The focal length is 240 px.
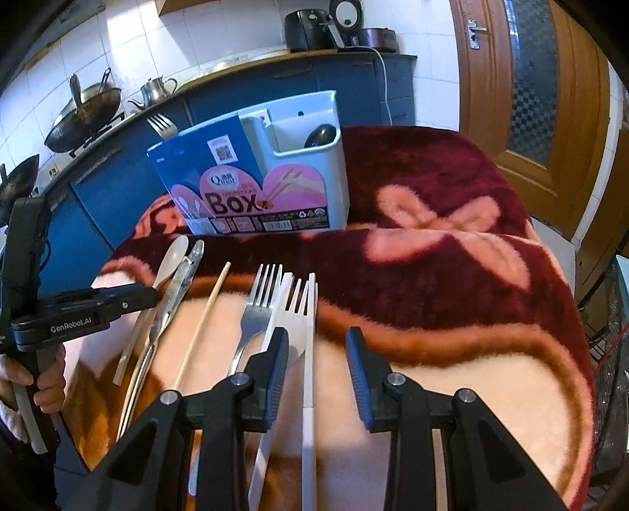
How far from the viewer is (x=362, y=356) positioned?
9.4 centimetres

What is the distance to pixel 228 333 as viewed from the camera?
158mm

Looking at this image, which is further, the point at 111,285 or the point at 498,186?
the point at 111,285

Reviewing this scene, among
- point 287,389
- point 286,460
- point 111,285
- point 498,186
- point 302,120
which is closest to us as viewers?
point 286,460

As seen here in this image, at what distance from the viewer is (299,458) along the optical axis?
3.81 inches

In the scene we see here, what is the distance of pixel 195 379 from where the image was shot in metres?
0.14

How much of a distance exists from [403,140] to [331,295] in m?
0.32

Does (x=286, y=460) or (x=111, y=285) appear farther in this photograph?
(x=111, y=285)

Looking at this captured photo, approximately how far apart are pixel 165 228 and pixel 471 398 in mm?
399

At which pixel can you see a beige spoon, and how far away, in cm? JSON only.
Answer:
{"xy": [169, 259], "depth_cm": 21.8}

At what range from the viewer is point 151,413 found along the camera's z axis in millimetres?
55

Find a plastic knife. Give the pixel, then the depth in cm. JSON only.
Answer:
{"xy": [310, 346], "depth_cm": 13.9}

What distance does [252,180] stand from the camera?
0.18 metres

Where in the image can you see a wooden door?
(530, 79)

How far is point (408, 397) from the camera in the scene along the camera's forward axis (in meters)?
0.07

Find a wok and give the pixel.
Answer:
(82,114)

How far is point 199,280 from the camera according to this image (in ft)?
0.65

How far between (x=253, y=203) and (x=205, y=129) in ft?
0.26

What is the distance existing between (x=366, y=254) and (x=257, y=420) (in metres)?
0.14

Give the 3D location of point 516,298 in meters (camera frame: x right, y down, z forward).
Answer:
(0.143, 0.018, 0.126)

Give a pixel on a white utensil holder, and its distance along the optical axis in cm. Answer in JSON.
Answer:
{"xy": [310, 168], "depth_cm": 17.1}

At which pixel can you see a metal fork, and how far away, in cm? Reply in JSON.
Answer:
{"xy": [256, 310], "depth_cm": 16.5}

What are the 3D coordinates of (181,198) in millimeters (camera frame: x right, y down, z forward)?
(-137, -76, 212)
